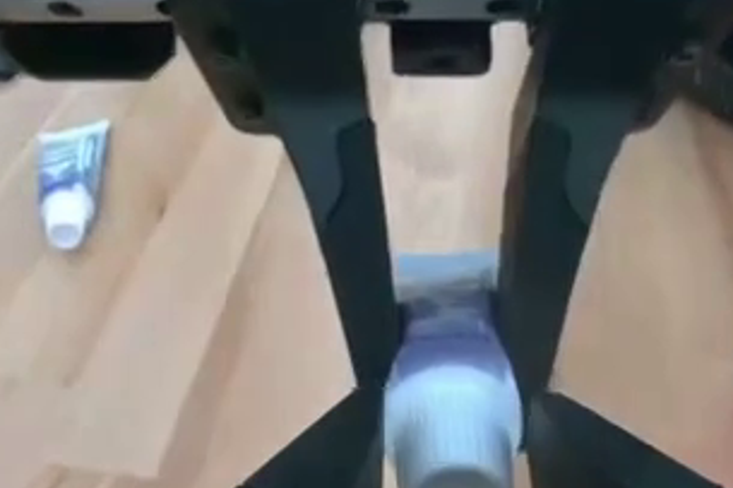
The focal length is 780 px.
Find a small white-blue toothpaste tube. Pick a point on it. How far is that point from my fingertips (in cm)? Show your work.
Where the fingertips would meet: pixel (473, 418), depth ≈ 10.9 cm
Small white-blue toothpaste tube: pixel (70, 147), depth ≈ 38.4 cm
Ahead = object depth - fingertip depth = 38.4 - 10.9 = 27.5 cm
Right of the fingertips ≈ -17.2 cm
Down from the fingertips ≈ -8.6 cm
Distance = √(ahead² + right² + down²) = √(27.5² + (-17.2)² + (-8.6)²) = 33.6 cm
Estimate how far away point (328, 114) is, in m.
0.125
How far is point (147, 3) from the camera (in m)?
0.139
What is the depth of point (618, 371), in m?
0.295
